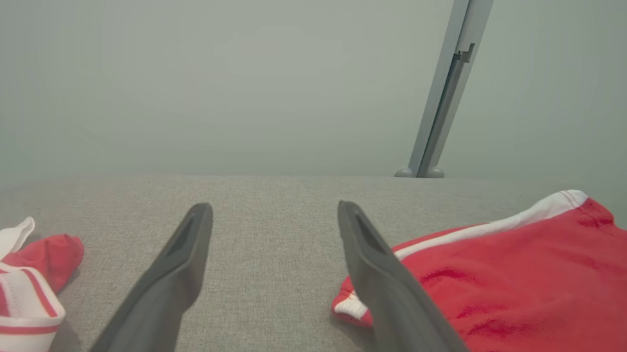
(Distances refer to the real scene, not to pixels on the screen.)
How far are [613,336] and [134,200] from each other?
372 mm

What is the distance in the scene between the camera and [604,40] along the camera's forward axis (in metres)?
0.66

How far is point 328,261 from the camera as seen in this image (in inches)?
9.88

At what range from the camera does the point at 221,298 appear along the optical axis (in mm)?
208

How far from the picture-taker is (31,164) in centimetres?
57.2

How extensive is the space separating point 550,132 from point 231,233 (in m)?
0.77

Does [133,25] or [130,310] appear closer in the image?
[130,310]

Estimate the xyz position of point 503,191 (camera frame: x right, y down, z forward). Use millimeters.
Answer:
(230, 20, 405)

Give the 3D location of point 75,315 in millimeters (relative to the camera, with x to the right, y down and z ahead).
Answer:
(-154, 90, 183)

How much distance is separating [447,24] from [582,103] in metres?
0.37

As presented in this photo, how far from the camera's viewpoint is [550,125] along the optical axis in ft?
2.41

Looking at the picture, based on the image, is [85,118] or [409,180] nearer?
[409,180]

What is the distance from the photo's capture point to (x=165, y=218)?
11.25 inches

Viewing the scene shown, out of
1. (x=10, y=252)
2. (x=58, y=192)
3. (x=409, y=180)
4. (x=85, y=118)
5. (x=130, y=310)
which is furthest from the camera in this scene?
(x=85, y=118)

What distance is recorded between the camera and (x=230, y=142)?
63.1cm

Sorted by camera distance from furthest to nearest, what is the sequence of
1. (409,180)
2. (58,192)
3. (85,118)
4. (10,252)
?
1. (85,118)
2. (409,180)
3. (58,192)
4. (10,252)

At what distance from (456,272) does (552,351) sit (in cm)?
5.6

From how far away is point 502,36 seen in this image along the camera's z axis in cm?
63.0

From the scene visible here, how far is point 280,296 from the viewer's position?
21.5cm

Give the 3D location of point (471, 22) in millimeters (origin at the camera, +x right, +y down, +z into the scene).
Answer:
(289, -282, 615)

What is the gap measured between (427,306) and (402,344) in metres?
0.01

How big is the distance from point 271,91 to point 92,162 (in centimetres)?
39.0

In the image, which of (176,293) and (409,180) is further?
(409,180)
